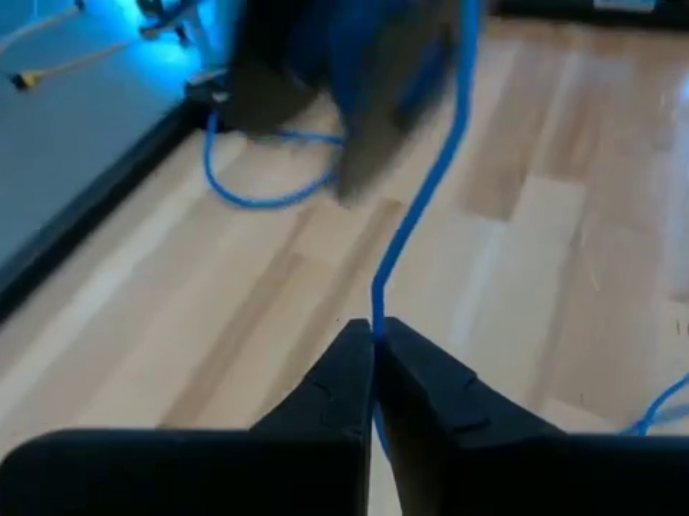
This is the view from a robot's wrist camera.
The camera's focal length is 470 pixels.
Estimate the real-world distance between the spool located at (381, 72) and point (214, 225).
9.8 inches
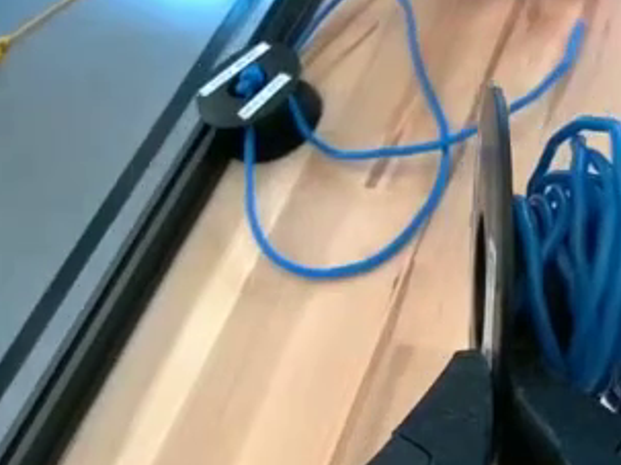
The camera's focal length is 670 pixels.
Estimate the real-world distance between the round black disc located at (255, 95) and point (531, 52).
6.4 inches
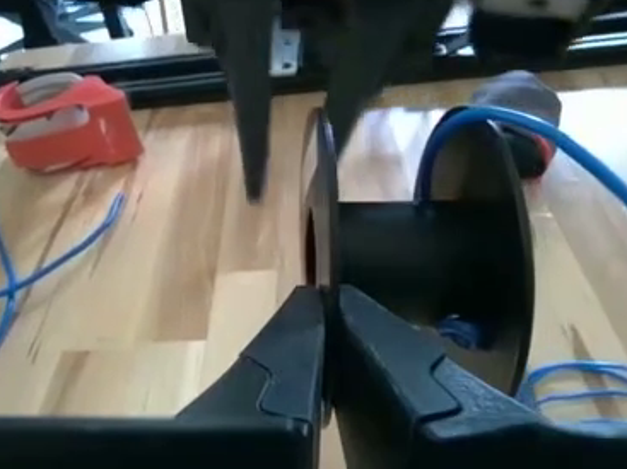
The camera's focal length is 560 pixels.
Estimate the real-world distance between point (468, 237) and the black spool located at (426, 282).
0.6 inches
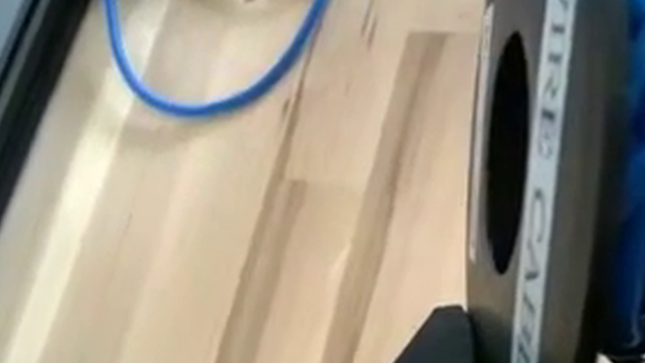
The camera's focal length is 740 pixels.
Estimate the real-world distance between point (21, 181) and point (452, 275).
8.9 inches
